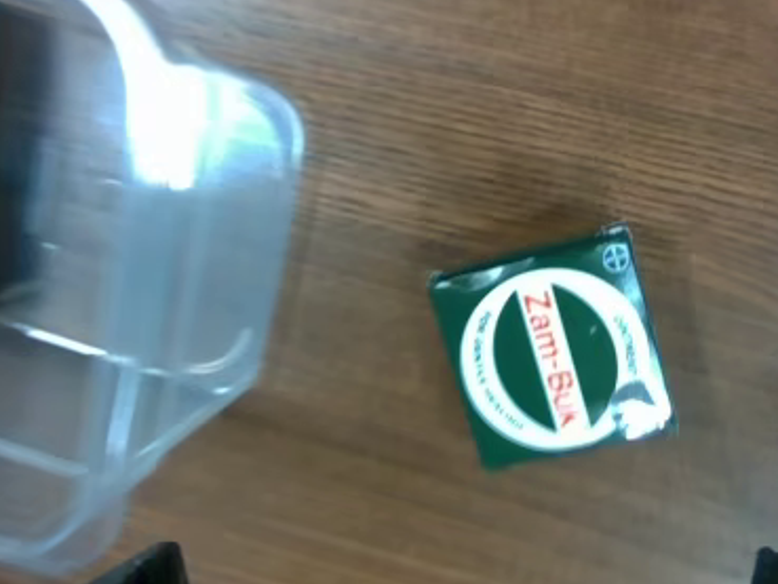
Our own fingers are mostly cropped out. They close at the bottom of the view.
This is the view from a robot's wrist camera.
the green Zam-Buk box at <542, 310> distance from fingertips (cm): 11.0
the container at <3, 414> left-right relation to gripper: left
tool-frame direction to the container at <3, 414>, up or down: down
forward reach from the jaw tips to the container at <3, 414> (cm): 15.1
